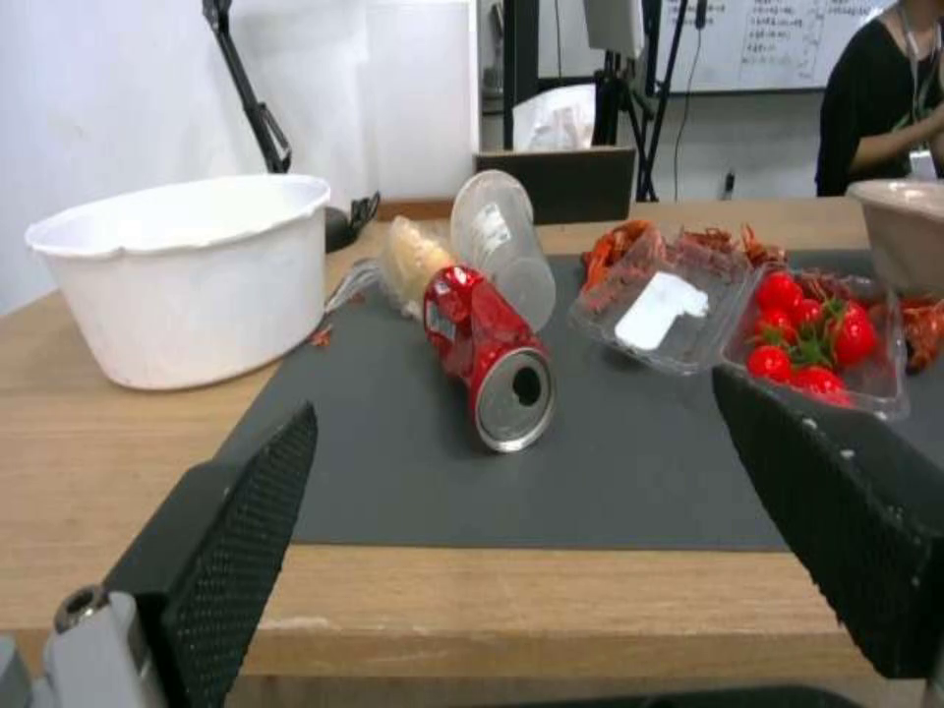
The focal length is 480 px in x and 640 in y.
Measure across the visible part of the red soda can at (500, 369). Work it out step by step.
Real span ~ 13.5 cm
Edge pixels: (446, 267), (536, 438)
Span in pixels = sqrt((536 - 446)**2 + (438 - 267)**2) = 193 px
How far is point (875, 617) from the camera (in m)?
0.073
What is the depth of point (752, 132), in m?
2.630
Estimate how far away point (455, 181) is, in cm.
75.9
